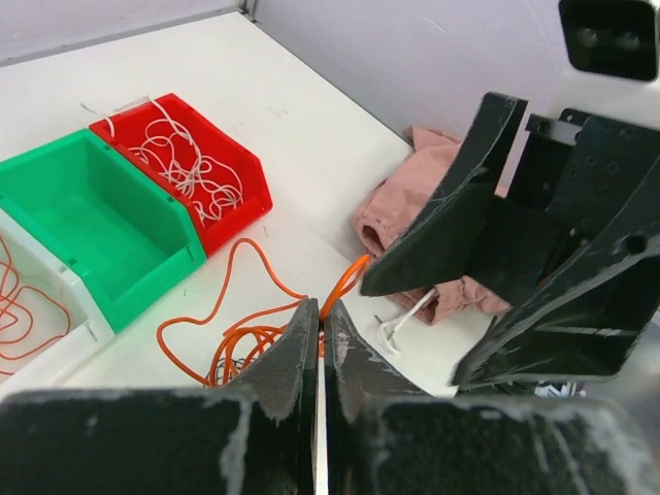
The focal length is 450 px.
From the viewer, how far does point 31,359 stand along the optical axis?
0.383 meters

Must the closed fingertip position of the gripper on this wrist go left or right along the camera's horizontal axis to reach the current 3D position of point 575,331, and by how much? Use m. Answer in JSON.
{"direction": "right", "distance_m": 0.101}

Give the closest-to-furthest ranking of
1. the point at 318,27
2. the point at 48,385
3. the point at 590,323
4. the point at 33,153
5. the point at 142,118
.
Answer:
the point at 590,323 < the point at 48,385 < the point at 33,153 < the point at 142,118 < the point at 318,27

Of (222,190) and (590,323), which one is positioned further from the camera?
(222,190)

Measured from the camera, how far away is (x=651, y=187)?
165 millimetres

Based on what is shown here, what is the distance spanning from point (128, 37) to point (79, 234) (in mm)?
395

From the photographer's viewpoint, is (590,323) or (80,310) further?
(80,310)

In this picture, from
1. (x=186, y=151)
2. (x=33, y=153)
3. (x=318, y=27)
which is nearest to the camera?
(x=33, y=153)

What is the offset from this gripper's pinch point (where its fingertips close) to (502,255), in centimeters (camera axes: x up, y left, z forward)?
(1.5, -9.4, 8.7)

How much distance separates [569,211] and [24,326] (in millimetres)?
440

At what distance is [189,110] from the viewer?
534 millimetres

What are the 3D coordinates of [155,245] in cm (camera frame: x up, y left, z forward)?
(0.2, 19.5, 49.4)

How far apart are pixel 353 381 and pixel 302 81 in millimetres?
795

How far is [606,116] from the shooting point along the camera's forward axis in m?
0.200

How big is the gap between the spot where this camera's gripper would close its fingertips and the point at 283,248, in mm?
420

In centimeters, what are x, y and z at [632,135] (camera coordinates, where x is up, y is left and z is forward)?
(4.7, -12.7, 18.6)

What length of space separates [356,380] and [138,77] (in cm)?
69.6

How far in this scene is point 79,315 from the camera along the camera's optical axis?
38.4 centimetres

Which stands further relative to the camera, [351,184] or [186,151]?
[351,184]

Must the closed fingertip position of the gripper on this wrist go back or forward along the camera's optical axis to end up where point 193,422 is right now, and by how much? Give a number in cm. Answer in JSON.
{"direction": "back", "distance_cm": 11.7}

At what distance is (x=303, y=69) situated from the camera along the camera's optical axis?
829 mm

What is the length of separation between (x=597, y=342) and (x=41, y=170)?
0.480 m

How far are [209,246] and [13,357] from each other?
19.9cm

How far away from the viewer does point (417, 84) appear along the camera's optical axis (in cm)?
82.3

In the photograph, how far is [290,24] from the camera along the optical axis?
2.938ft

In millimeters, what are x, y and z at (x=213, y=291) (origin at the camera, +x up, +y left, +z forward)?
(-49, 129, 492)

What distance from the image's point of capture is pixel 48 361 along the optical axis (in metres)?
0.354
